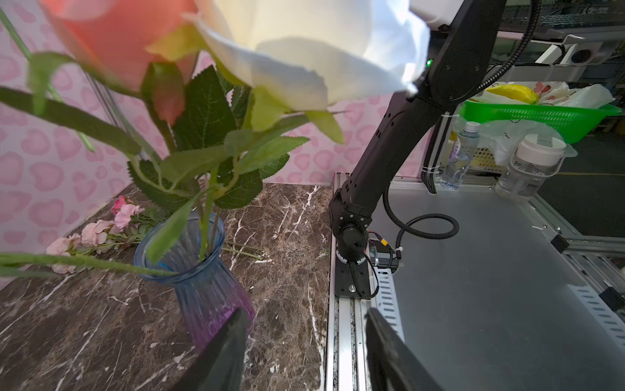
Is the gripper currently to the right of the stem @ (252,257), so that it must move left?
Yes.
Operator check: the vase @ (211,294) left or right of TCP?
Left.
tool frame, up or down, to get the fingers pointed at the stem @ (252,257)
Down.
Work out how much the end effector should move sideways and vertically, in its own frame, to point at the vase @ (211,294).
12.3 centimeters to the left, then 15.0 centimeters down.
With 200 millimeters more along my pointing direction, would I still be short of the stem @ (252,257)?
Yes.
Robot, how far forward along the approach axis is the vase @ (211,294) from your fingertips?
13.9 centimeters.
